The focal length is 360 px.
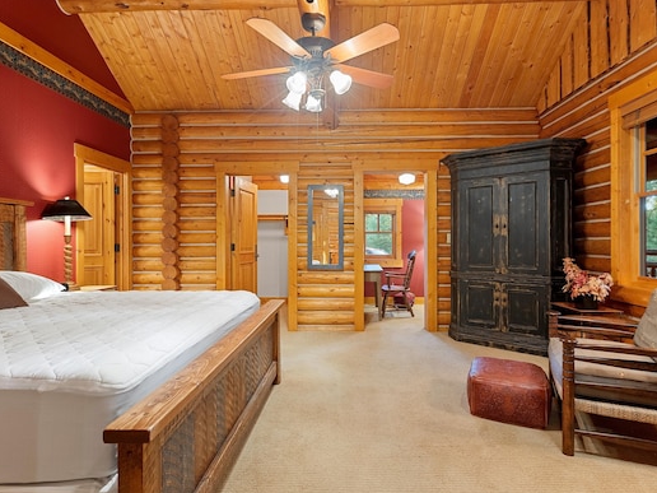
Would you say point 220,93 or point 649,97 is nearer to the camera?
point 649,97

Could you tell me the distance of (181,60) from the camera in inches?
179

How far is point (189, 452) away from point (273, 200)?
6.27 m

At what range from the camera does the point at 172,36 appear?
429 centimetres

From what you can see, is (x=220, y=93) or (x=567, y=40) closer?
(x=567, y=40)

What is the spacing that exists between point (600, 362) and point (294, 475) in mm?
1819

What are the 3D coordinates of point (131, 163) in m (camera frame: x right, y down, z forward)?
(-2.78, -1.17, 5.21)

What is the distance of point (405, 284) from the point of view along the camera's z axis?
588 centimetres

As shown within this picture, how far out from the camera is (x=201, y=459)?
1592 mm

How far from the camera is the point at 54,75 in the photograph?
381cm

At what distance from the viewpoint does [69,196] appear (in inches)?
159

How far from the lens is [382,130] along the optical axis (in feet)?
16.6

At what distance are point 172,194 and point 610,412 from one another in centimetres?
519

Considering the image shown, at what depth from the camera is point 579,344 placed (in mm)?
2243

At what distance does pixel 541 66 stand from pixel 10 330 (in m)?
5.55

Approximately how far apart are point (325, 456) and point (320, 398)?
0.78 meters

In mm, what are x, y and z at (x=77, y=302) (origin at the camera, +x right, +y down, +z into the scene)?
(-1755, 392, 2579)

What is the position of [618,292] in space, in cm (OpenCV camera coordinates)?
(276, 44, 336)

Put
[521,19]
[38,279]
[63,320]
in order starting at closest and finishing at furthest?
[63,320], [38,279], [521,19]

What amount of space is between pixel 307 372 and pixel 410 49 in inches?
152

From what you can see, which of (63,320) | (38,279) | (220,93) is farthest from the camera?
(220,93)

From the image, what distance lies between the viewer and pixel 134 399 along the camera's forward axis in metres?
1.28
